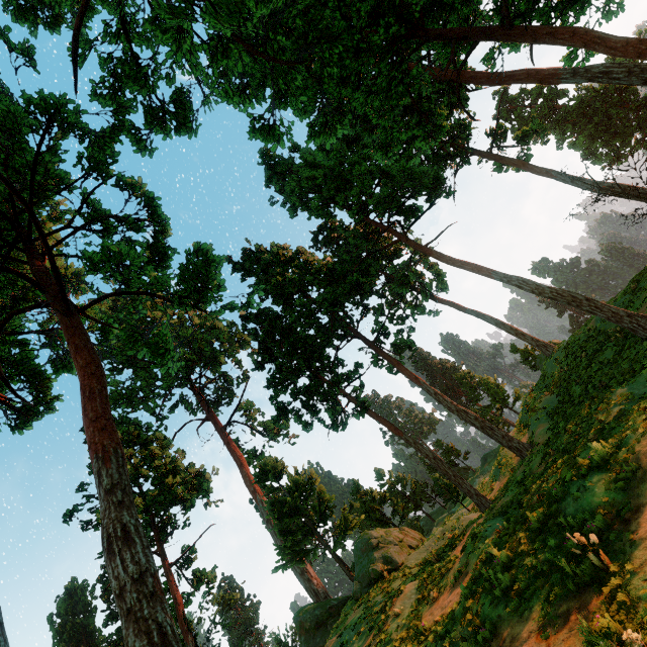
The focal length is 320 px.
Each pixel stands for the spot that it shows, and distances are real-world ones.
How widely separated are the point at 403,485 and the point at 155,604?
48.1m

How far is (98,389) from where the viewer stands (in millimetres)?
7996

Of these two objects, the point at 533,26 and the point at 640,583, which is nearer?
the point at 640,583

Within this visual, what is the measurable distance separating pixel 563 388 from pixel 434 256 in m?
12.0

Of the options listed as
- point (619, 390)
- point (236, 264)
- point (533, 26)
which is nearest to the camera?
point (533, 26)

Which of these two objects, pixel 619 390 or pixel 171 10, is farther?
pixel 619 390

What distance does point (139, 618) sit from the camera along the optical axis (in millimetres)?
4949

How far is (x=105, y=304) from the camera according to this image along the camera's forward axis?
20625 mm

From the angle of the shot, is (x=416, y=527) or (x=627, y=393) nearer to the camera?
(x=627, y=393)

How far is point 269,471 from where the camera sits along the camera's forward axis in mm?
29922

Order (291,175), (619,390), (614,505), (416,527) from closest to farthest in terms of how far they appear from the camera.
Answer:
(614,505), (619,390), (291,175), (416,527)

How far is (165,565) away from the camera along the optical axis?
25.5 metres

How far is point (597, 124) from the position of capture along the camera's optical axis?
44.8 metres

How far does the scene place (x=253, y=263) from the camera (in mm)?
31531

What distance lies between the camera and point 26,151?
1148cm

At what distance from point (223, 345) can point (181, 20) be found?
37361mm

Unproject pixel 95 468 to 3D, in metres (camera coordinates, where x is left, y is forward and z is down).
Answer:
(4.70, 6.67, 2.99)

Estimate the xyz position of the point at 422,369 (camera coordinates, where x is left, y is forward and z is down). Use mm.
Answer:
(-19900, 65312, 9287)

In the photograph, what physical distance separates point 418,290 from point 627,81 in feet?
65.3

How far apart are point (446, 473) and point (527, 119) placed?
5925cm

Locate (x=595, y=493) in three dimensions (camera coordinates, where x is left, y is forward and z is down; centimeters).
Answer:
(-723, 859, 452)

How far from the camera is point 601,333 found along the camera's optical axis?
20859mm

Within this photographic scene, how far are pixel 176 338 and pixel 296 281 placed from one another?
23685mm
